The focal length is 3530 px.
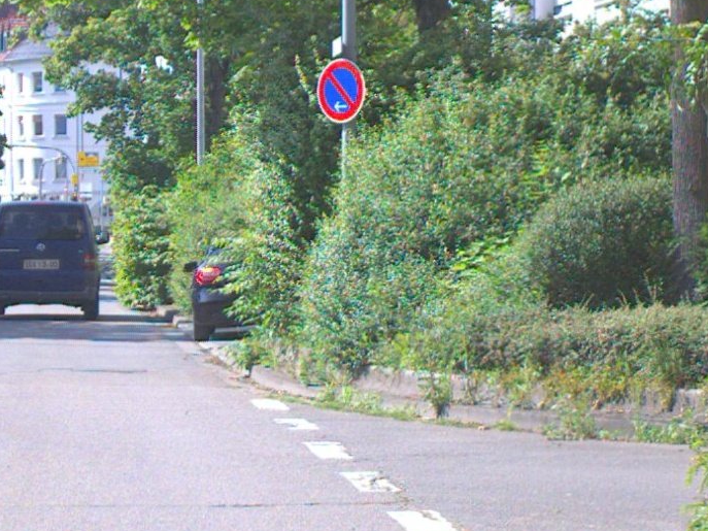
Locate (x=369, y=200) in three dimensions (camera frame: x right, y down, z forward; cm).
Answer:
(14, -58, 3230)

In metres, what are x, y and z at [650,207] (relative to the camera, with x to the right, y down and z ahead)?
(2.31, -0.44, 27.80)

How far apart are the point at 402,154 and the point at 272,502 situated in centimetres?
1370

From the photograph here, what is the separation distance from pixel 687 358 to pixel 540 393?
2.10 meters

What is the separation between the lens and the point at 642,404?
25834 millimetres

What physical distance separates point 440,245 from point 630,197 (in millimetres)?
3440

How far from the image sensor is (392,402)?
2897cm

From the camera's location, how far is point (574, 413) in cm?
2629

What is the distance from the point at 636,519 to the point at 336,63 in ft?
55.0

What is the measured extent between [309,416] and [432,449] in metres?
4.18

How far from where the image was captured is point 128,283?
57142 mm

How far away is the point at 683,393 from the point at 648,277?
2735 mm

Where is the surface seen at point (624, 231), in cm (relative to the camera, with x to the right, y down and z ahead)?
(210, -27, 2771)

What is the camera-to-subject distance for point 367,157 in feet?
112

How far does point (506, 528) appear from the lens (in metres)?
17.6

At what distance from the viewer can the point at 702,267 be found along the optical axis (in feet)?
91.0

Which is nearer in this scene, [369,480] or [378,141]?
[369,480]

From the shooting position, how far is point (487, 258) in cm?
3065

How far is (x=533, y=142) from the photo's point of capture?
31.1 m
